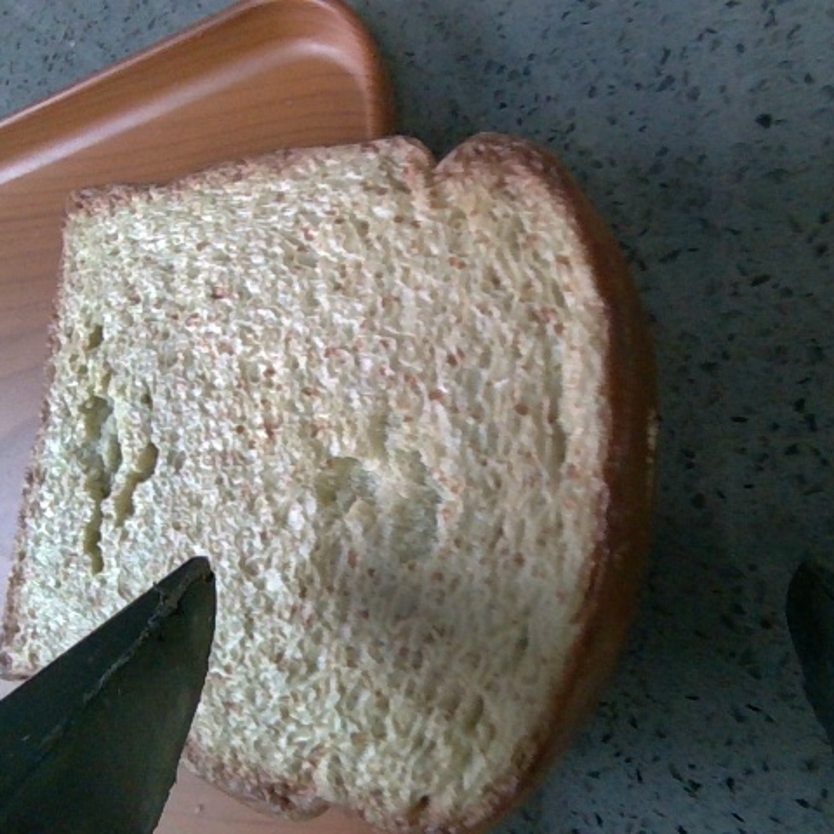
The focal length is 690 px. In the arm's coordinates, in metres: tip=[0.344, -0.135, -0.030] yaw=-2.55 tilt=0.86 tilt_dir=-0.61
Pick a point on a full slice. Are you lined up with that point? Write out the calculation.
Full slice: pixel (324, 468)
Spot straight below the gripper: (499, 580)
Gap right in the picture ≈ -0.027 m
Gap up in the picture ≈ 0.017 m
Picture right, in the arm's axes = (cos(yaw), sin(yaw)) = (cos(-2.55), sin(-2.55)) = (-0.830, -0.558)
Picture up, in the arm's axes = (-sin(yaw), cos(yaw)) = (0.558, -0.830)
Move = gap right × picture right + gap up × picture up = -0.027 × (-0.830, -0.558) + 0.017 × (0.558, -0.830) = (0.032, 0.001) m
Goal = tip + move = (0.344, -0.135) + (0.032, 0.001) = (0.376, -0.134) m
Distance to move = √(0.032² + 0.001²) = 0.032 m
Lined up (within 0.02 m)? 0.032 ≥ 0.02, so no
